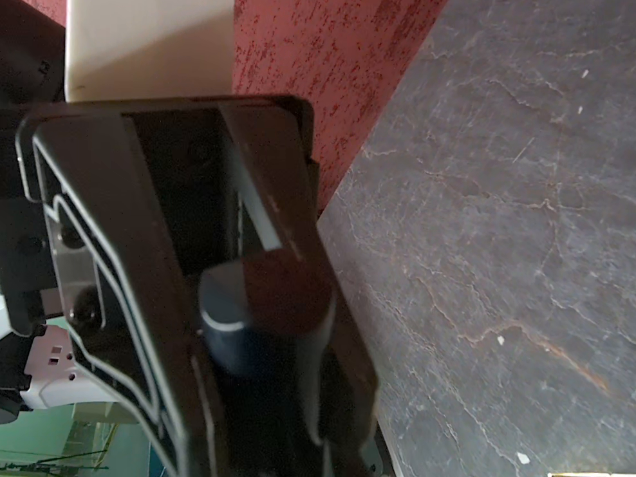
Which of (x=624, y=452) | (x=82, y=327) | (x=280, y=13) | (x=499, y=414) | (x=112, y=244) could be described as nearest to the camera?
(x=112, y=244)

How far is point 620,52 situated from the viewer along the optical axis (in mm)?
353

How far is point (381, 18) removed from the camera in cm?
60.3

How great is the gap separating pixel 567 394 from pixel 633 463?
0.159 ft

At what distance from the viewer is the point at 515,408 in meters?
0.36

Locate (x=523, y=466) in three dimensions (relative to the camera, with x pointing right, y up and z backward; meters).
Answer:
(0.145, -0.152, -0.342)

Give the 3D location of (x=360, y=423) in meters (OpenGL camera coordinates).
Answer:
(0.006, -0.027, -0.072)

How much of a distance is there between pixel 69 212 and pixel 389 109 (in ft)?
1.82

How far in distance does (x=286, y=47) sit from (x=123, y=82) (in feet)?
1.68

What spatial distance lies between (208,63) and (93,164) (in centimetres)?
5.4

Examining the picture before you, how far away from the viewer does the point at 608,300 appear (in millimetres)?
321

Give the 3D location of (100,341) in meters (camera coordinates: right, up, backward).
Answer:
(-0.056, -0.025, -0.107)

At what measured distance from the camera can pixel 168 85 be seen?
0.405 ft

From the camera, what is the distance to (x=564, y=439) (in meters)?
0.32

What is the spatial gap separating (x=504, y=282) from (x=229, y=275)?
0.37 meters

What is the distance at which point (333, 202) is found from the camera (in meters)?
0.66

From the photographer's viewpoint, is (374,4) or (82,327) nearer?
(82,327)

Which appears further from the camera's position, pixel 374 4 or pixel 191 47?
pixel 374 4

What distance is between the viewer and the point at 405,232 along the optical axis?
51.0 centimetres

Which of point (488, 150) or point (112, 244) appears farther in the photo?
point (488, 150)

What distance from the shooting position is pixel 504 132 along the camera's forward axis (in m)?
0.43

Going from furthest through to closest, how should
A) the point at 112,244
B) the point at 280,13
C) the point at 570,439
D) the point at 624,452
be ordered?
the point at 280,13 → the point at 570,439 → the point at 624,452 → the point at 112,244

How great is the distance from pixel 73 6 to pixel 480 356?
1.248 ft
